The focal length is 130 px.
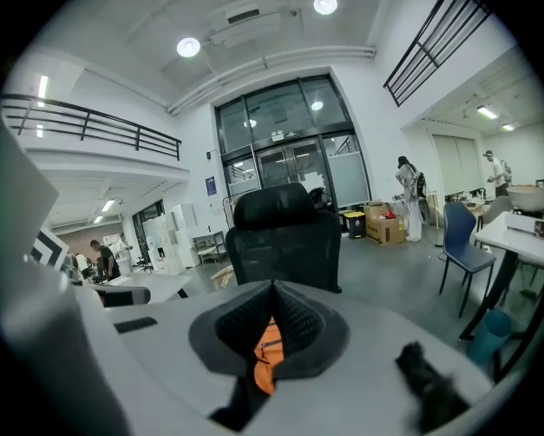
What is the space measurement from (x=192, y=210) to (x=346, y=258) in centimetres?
385.7

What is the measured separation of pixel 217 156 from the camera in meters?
3.165

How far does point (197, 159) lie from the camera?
3.193m

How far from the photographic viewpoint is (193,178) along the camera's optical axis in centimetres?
329.2

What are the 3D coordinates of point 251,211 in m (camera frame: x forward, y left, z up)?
(0.553, 0.088, 0.028)

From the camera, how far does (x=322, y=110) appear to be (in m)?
2.739

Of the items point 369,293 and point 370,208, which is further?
point 370,208

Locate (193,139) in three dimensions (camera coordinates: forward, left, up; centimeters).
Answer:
(314.0, 225.9, 225.6)

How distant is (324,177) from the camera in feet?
9.552

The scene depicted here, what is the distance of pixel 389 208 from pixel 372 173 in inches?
34.41

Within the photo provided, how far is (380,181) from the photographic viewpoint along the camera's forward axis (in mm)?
2299

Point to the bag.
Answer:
[264, 353]

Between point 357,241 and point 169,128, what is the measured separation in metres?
5.739

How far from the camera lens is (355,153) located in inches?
106.93

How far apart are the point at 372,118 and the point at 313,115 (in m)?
1.468

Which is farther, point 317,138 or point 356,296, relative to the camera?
point 317,138

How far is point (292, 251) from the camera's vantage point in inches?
20.86

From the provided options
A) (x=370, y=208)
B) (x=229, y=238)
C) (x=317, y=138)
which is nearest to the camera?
(x=229, y=238)
